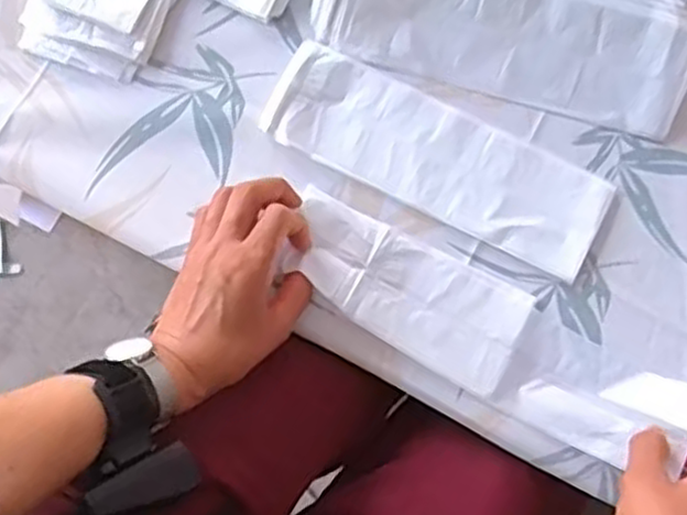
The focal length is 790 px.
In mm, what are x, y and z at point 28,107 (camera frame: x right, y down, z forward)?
(-235, -112, 574)

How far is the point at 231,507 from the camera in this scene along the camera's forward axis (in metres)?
0.515

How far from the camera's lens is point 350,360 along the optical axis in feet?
1.828

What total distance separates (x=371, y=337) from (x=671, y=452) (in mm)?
212

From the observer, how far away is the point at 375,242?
1.869 feet

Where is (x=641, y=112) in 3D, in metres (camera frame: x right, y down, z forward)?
(0.221, -0.108, 0.596)

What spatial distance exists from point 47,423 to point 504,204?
0.347m

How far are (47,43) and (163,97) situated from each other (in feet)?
0.316

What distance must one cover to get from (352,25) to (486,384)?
0.921 ft

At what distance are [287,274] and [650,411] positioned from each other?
0.267 metres

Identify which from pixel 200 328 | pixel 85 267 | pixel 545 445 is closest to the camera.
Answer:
pixel 200 328

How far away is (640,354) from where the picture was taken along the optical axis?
576 mm

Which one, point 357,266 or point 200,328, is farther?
point 357,266

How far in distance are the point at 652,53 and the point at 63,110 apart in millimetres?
435

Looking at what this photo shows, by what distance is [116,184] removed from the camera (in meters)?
0.571

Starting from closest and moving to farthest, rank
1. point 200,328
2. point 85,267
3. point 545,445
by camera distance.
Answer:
point 200,328 < point 545,445 < point 85,267

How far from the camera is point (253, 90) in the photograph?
587 mm

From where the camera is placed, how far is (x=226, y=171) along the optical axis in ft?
1.881

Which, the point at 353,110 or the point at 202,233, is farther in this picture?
the point at 353,110

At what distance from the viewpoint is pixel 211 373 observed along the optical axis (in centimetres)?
49.7

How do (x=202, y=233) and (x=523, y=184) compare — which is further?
(x=523, y=184)

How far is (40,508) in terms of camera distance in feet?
1.394

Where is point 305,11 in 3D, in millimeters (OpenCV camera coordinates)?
(-29, -189, 602)
